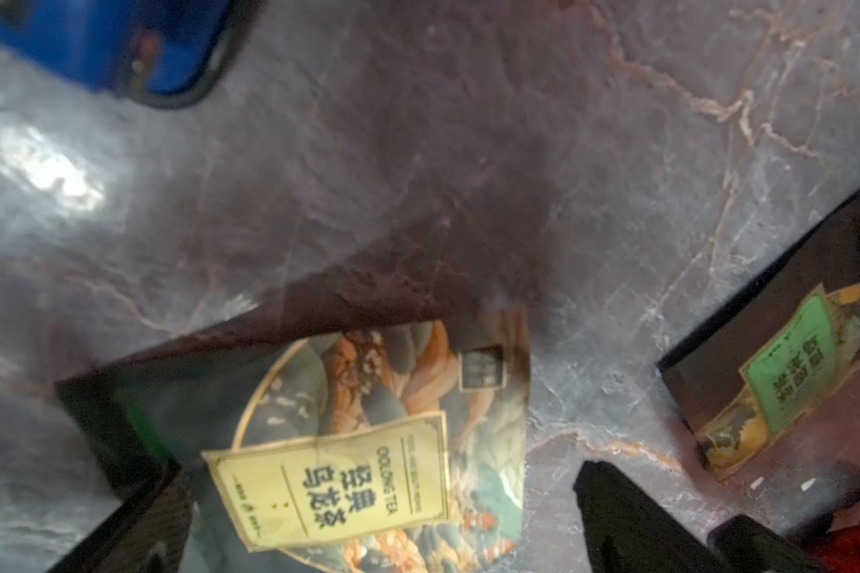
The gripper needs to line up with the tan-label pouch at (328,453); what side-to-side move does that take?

0.013 metres to the left

